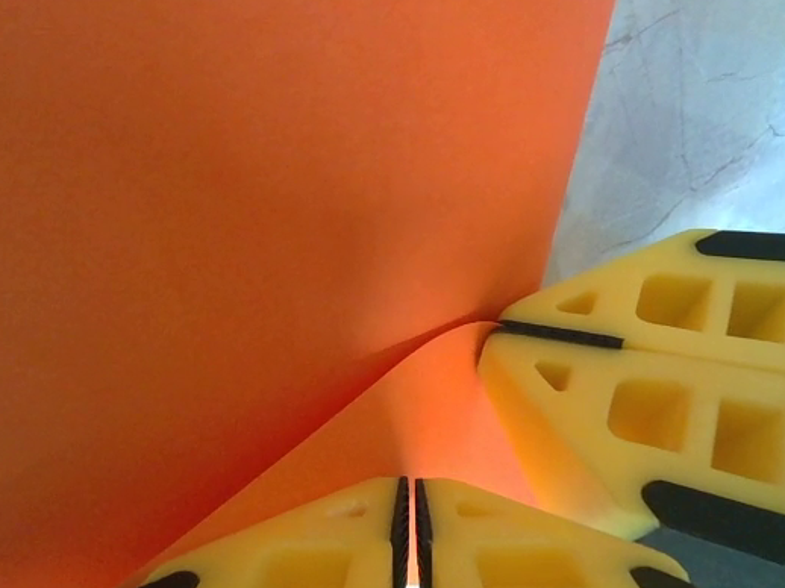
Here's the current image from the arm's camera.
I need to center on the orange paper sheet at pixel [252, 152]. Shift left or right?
Left.
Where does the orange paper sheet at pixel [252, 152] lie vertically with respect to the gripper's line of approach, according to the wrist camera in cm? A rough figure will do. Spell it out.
Six centimetres up.
